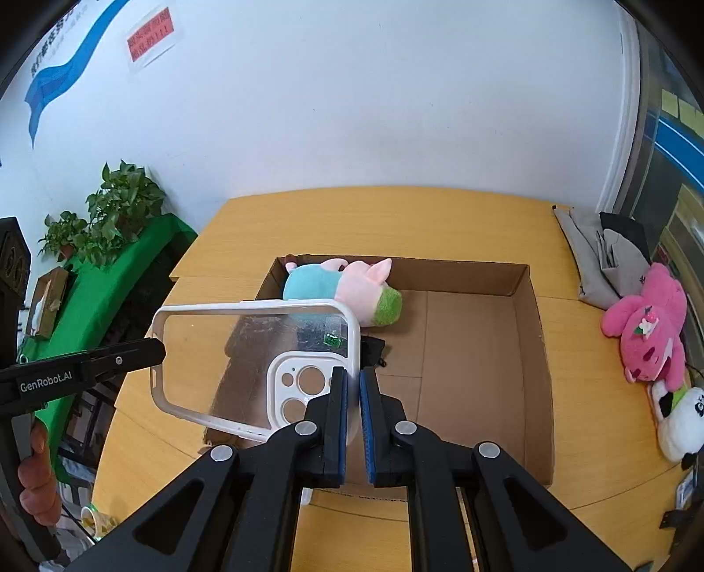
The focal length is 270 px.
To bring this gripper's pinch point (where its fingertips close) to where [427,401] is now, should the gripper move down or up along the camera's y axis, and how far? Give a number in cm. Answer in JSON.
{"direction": "down", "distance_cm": 10.2}

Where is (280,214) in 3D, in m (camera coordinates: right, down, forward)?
(-0.194, -0.252, 0.731)

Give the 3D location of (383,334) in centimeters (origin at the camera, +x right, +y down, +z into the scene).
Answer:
(5.6, 5.2, 43.4)

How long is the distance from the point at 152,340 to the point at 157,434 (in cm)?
38.4

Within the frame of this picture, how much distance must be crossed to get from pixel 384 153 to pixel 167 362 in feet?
2.33

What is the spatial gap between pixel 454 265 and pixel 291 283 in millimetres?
257

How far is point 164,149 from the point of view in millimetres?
710

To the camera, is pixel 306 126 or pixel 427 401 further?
pixel 306 126

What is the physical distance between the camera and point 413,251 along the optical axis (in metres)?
0.55

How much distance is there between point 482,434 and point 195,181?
1.11 metres

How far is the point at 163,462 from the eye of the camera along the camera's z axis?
1.091 ft

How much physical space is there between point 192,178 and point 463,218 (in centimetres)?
92.8

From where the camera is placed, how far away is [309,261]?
45.3 centimetres

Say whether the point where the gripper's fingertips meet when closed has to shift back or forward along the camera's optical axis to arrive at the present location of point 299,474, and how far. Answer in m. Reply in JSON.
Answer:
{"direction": "back", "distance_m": 0.066}

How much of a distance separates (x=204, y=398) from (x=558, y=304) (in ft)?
1.84

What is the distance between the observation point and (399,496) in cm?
24.1

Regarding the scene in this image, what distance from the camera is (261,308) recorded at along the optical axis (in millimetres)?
142

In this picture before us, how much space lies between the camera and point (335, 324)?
0.435 feet

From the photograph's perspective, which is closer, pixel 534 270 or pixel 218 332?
pixel 218 332

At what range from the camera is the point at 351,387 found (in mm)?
119

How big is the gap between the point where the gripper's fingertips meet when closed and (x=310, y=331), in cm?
3.1

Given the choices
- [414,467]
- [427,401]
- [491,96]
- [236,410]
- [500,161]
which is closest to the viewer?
[414,467]

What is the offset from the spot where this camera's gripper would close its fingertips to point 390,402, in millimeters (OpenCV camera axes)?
(14, 1, -33)

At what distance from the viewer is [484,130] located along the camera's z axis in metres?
0.53

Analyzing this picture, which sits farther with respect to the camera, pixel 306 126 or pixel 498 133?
pixel 306 126

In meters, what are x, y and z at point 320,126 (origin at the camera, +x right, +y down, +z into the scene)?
(-0.077, -0.478, 0.622)

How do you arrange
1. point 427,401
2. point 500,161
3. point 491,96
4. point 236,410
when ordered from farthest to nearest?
point 500,161 > point 491,96 > point 427,401 > point 236,410
